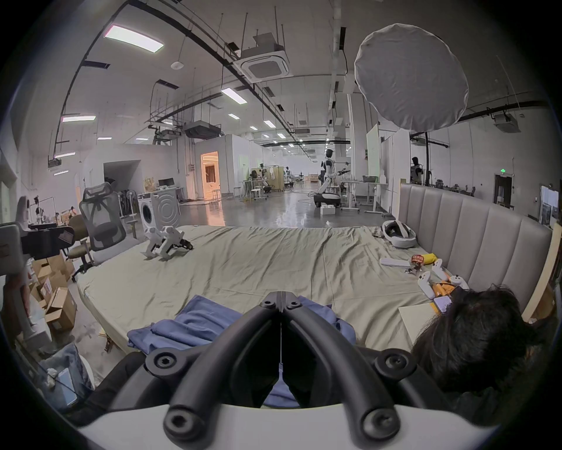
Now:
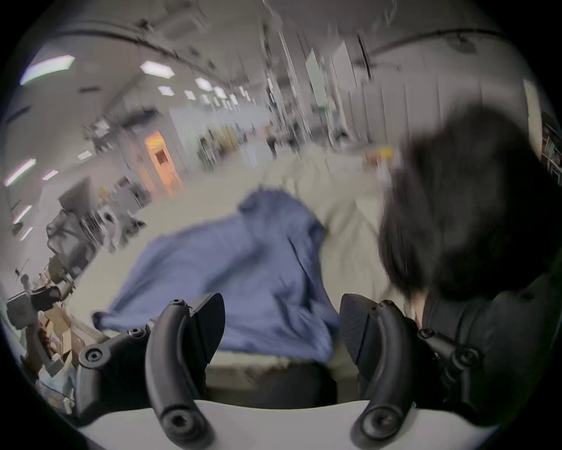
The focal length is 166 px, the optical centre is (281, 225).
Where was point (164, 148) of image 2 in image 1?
[216, 167]
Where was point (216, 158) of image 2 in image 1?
[261, 195]
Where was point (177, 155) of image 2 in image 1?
[226, 178]
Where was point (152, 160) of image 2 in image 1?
[202, 174]
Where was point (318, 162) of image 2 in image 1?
[370, 253]
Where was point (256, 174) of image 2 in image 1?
[312, 245]
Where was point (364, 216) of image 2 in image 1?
[402, 323]
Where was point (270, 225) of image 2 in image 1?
[328, 313]
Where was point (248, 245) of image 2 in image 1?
hidden
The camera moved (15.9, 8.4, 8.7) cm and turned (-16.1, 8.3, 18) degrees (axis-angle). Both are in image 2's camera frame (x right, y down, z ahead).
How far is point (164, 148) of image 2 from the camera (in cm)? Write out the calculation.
In image 1: (216, 167)
Lens distortion: too large to triangulate
Estimated depth ≈ 560.9 cm
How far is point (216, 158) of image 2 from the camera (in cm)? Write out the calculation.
In image 1: (261, 195)
Lens distortion: too large to triangulate
Estimated depth ≈ 554.9 cm
